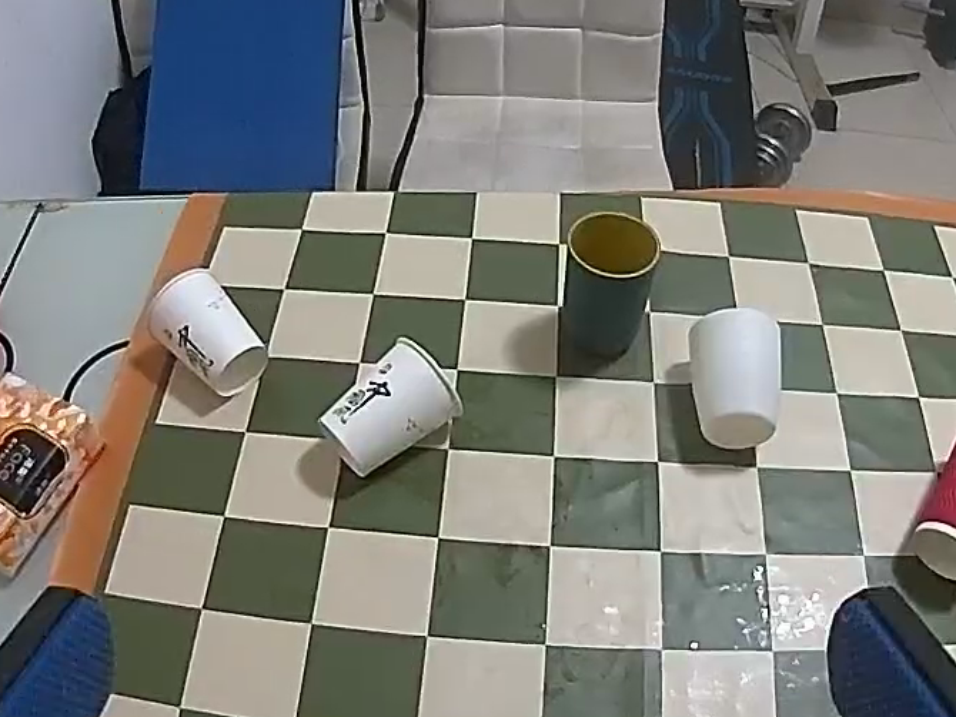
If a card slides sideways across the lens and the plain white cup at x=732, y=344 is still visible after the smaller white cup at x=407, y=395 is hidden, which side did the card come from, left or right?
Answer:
left
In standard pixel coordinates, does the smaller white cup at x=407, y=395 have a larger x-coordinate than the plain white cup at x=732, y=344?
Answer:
no
